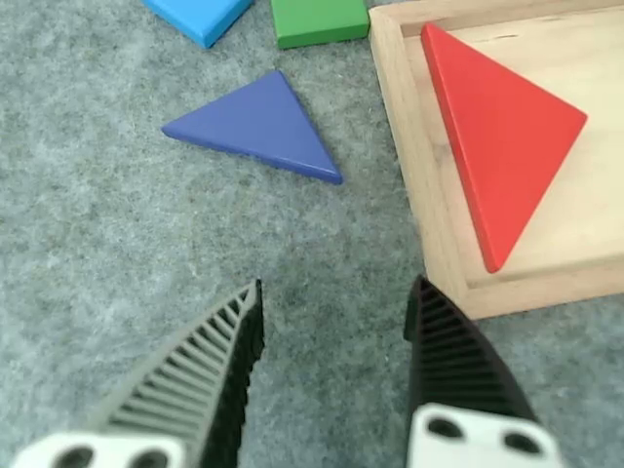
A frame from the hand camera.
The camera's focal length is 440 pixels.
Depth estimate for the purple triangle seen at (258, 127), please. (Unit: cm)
Roughly 12.8cm.
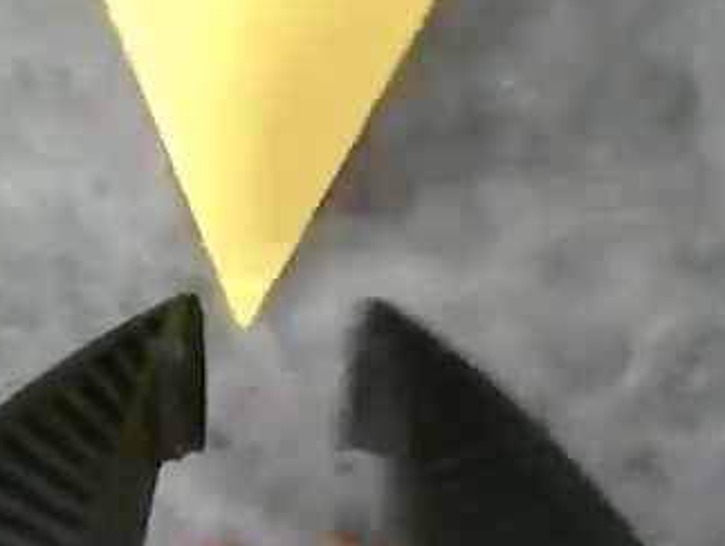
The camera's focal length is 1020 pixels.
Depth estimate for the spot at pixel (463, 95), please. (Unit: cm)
Roughly 14.2cm.
